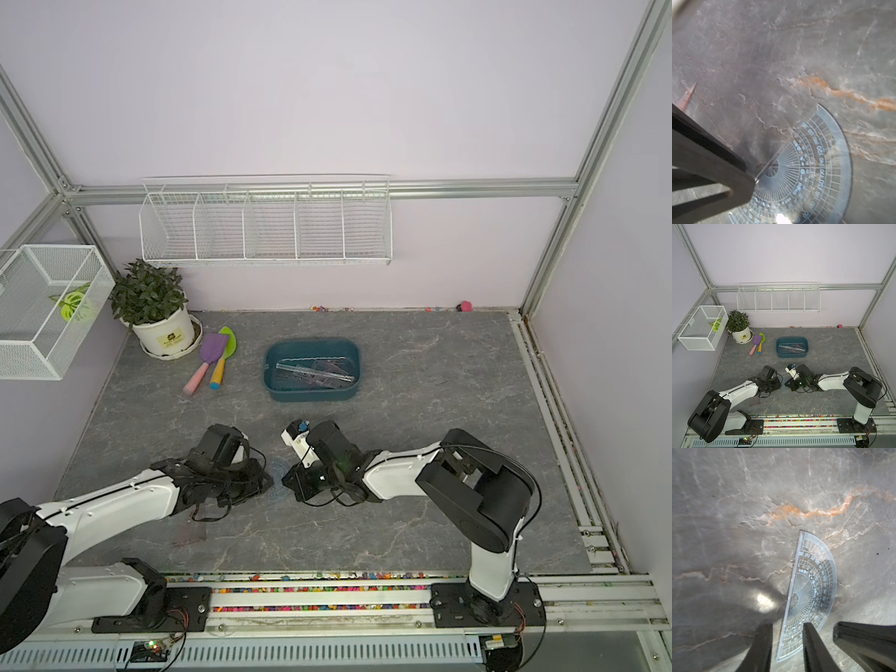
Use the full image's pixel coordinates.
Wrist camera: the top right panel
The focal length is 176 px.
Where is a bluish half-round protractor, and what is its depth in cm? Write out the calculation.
Pixel: (817, 173)
Edge pixels: (769, 161), (842, 218)
Size in pixels = √((842 - 769)² + (218 - 161)²) = 93 px
Physical size ≈ 5.7 cm
Depth = focal length · physical size / size in pixels = 176 · 5.7 / 93 = 10.8 cm
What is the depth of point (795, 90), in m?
0.131
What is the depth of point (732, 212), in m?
0.141
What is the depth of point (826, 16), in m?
0.128
